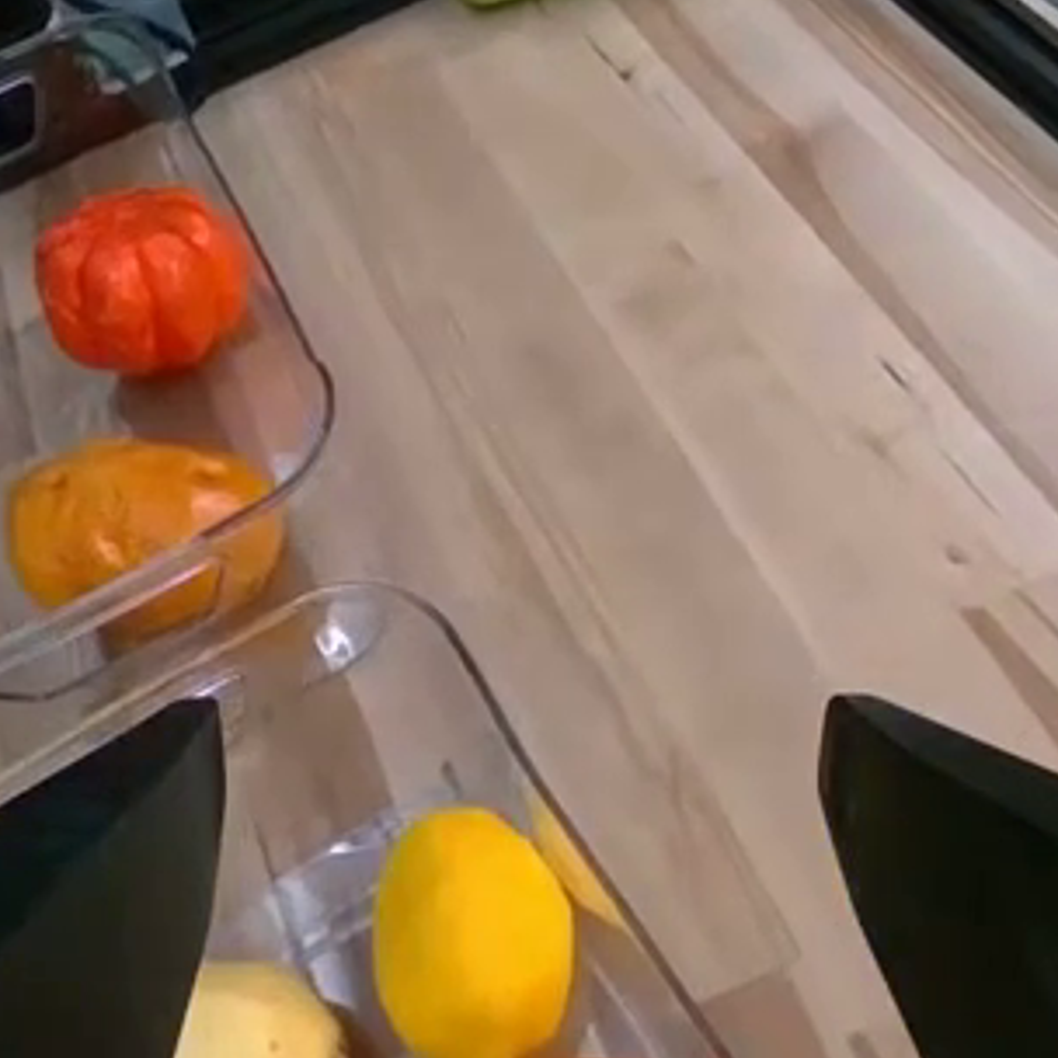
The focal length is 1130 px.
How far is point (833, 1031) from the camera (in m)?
0.289
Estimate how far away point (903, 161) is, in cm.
43.4
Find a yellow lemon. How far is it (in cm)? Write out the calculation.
Pixel: (471, 903)
Edges: (377, 946), (572, 946)
Size in the image = 572 - 377 = 195 px
True size ≈ 4.9 cm
Distance = focal length * true size / size in the image = 1130 * 4.9 / 195 = 28.4 cm
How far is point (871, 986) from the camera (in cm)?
29.3
